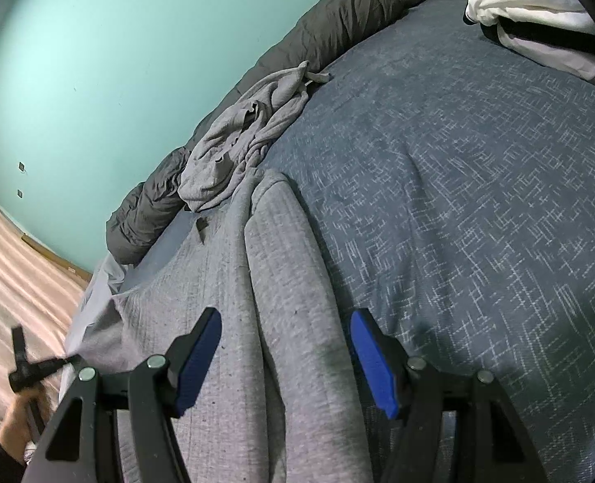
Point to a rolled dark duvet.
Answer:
(349, 19)

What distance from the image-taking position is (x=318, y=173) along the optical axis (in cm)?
33.3

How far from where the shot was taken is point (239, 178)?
1.736ft

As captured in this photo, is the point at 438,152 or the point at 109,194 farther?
the point at 109,194

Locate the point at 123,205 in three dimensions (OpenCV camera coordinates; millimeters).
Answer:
(-844, -183, 1016)

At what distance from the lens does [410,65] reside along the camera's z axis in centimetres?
32.3

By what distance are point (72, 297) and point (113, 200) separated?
885mm

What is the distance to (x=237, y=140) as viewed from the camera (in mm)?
621

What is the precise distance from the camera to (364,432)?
0.348 feet

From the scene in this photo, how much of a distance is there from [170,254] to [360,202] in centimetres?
60.4

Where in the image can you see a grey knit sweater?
(213, 294)

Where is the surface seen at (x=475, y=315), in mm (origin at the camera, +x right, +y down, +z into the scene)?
(103, 41, 115)

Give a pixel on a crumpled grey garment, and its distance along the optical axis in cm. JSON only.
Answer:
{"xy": [245, 139], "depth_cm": 58.6}

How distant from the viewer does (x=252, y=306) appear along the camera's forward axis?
22.0 centimetres

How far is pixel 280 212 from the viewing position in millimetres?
278

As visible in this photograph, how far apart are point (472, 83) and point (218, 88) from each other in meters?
1.06

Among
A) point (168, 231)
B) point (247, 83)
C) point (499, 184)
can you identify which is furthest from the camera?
point (168, 231)

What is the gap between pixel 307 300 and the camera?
0.608 ft

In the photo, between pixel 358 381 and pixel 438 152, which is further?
pixel 438 152

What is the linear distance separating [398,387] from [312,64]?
0.80m

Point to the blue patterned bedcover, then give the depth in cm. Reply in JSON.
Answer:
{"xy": [471, 221], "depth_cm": 14.9}
